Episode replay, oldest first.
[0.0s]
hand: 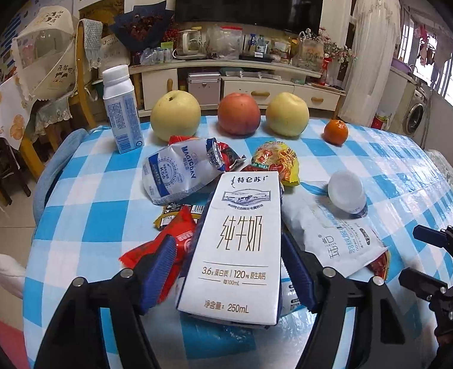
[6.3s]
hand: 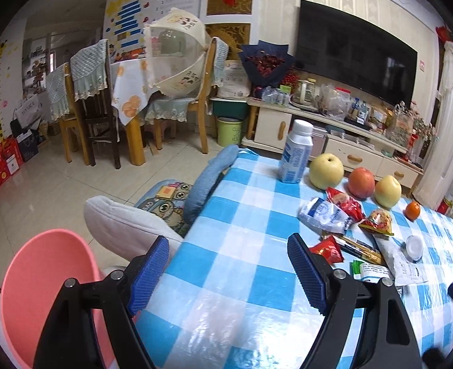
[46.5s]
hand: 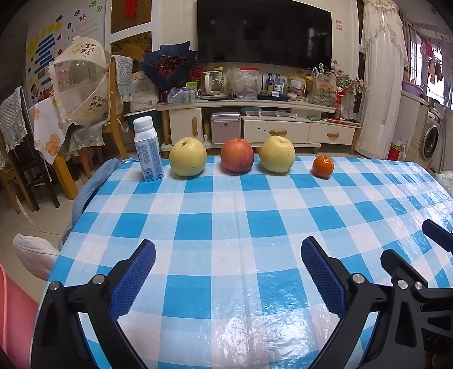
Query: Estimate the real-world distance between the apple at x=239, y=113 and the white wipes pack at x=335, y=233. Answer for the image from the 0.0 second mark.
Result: 21.6 cm.
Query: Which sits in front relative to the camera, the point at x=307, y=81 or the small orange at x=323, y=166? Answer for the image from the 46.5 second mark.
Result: The small orange at x=323, y=166.
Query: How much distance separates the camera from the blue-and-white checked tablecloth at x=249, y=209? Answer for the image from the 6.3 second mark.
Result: 31.4 cm.
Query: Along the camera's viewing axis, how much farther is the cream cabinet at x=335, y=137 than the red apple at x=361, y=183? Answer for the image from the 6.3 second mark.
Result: 84.4 cm.
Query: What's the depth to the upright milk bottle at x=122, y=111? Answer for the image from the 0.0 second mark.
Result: 21.5 cm.
